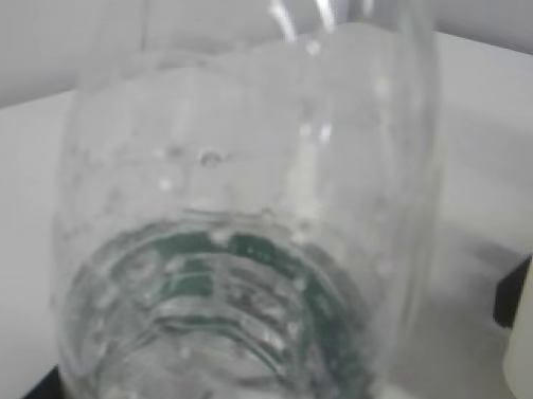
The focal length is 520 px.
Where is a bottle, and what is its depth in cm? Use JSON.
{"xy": [249, 175], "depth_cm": 32.8}
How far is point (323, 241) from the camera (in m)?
0.279
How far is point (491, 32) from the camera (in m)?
0.630
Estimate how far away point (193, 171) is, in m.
0.326
